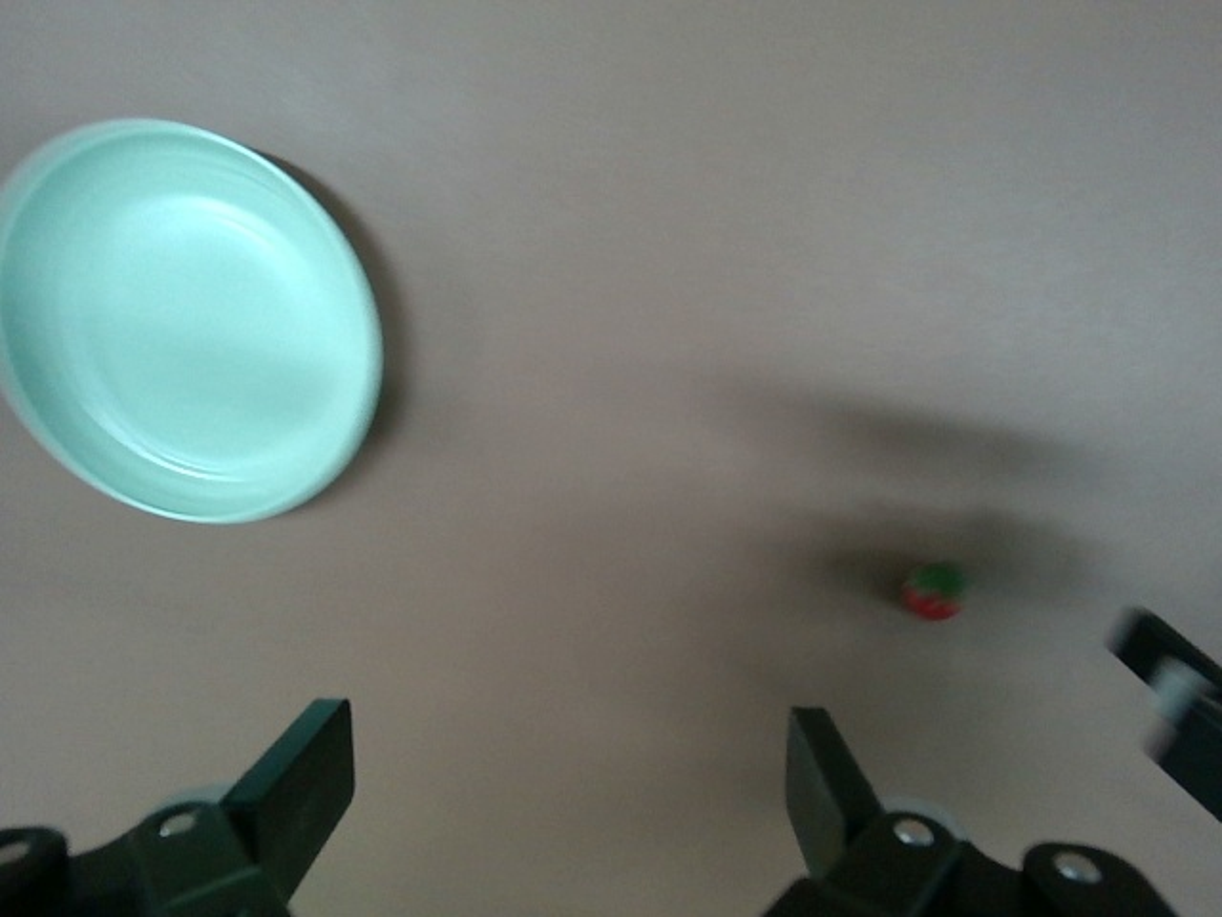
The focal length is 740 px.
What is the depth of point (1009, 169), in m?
0.36
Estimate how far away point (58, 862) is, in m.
0.10
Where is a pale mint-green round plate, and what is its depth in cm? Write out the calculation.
Pixel: (193, 342)
Endpoints: (190, 127), (190, 520)
Apparent span = 520 - 127 = 393 px
True span: about 19.7 cm
Distance from the camera = focal length * true span / apparent span = 740 * 19.7 / 393 = 37.1 cm
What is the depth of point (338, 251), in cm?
35.0
